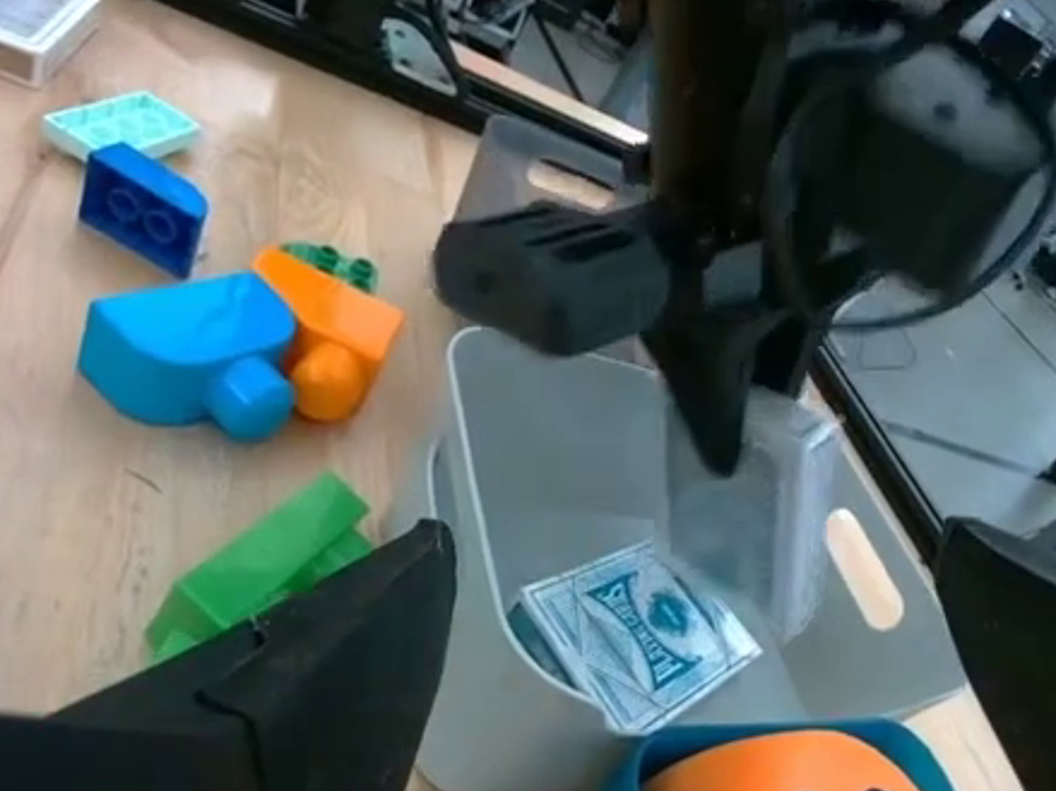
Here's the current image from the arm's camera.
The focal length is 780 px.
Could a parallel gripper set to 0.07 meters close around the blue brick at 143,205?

yes

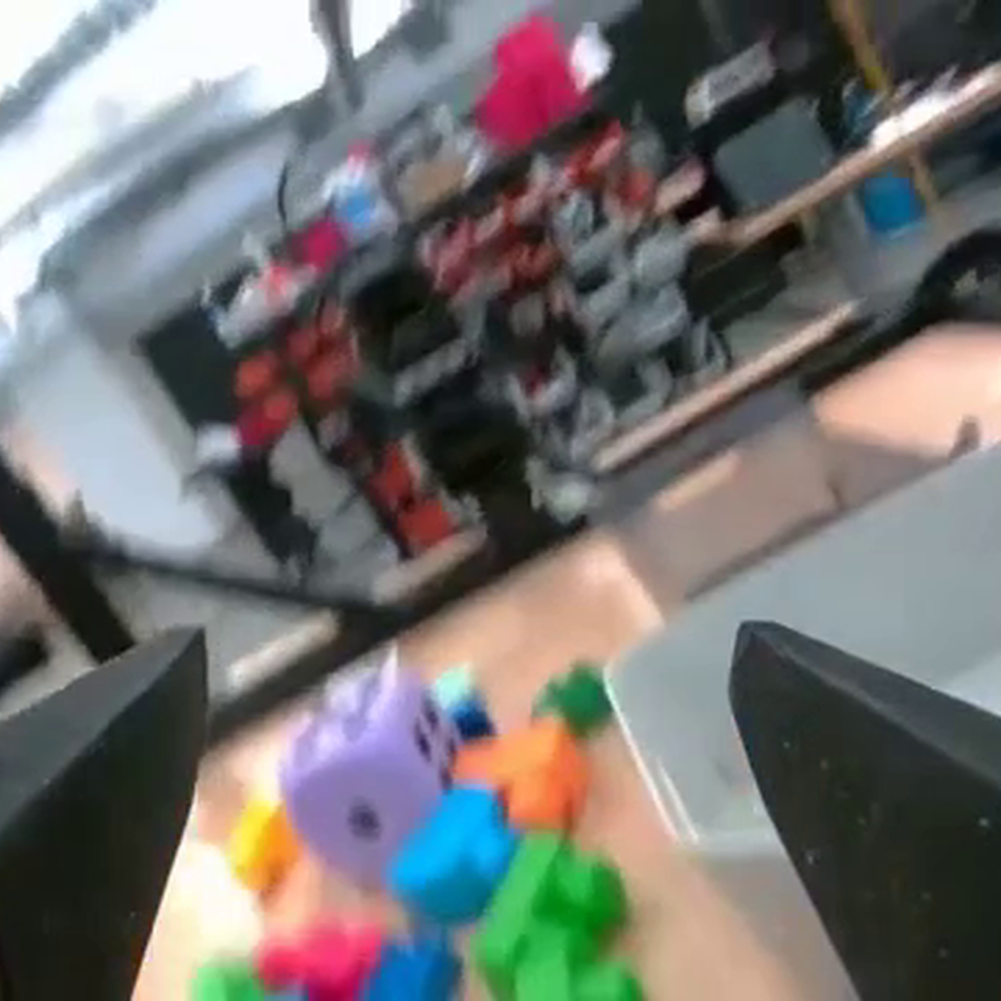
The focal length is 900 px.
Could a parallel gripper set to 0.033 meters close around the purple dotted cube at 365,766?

no

